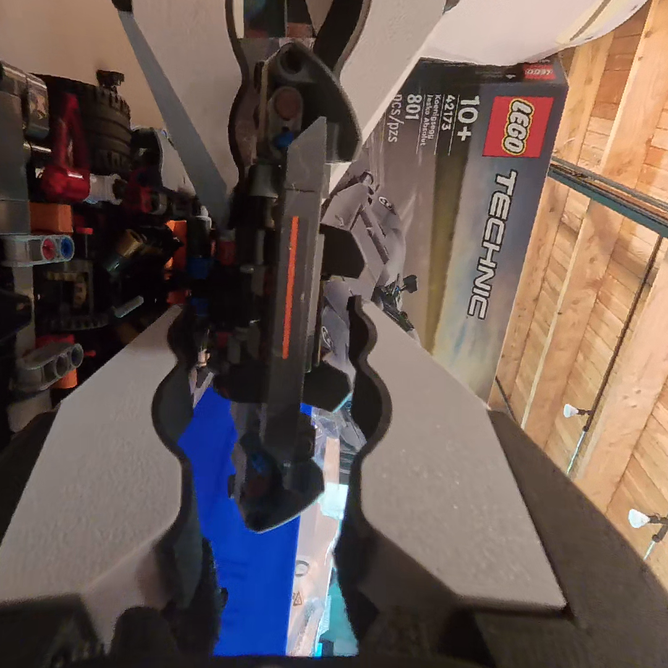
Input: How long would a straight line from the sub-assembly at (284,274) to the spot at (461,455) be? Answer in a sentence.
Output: The estimated distance from the spot at (461,455) to the sub-assembly at (284,274) is 5 cm.
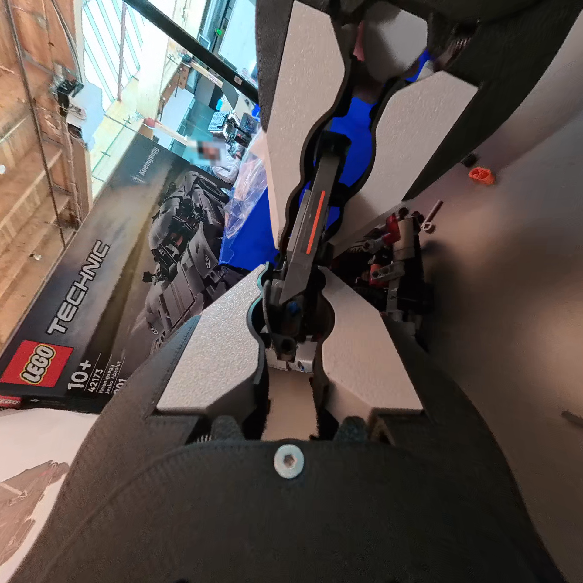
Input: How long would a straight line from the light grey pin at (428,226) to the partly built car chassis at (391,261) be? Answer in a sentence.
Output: The estimated distance from the partly built car chassis at (391,261) to the light grey pin at (428,226) is 5 cm.
